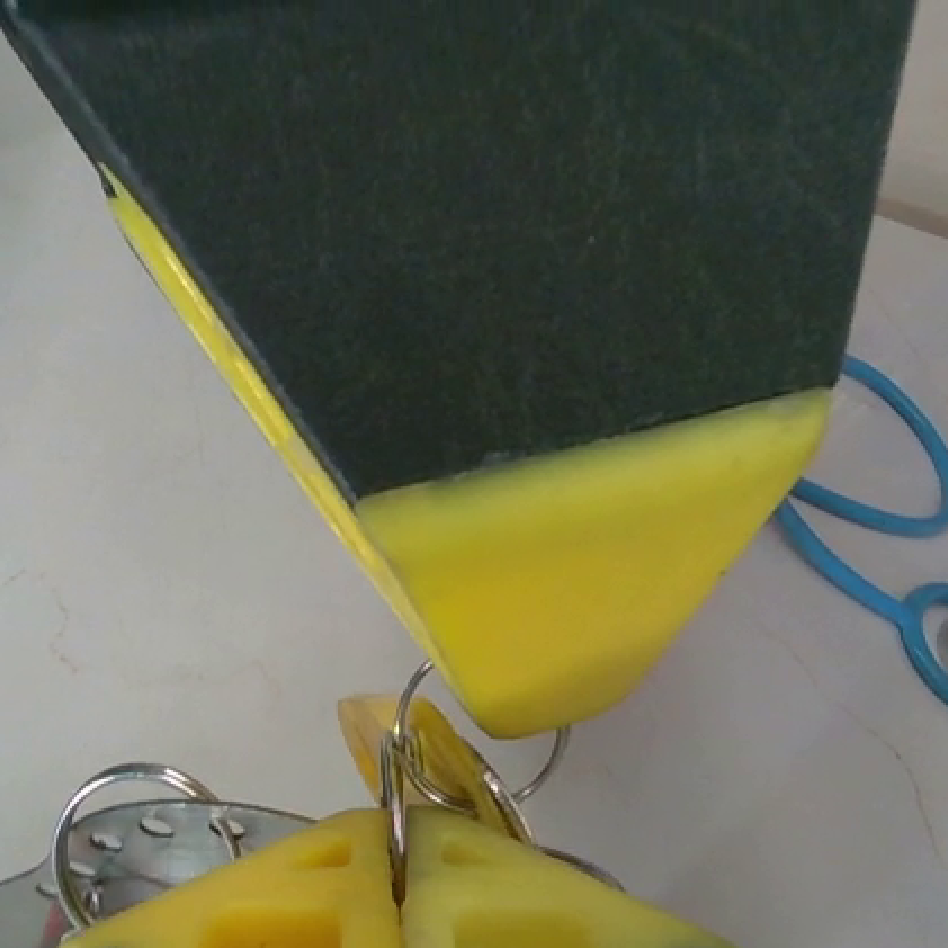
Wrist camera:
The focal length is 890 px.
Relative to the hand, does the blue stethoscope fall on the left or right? right
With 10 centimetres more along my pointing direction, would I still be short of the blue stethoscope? yes
